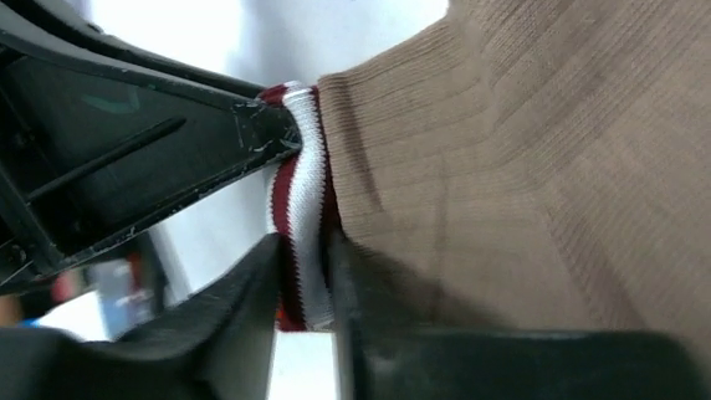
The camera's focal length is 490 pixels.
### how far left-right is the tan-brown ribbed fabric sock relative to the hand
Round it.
2 inches to the right

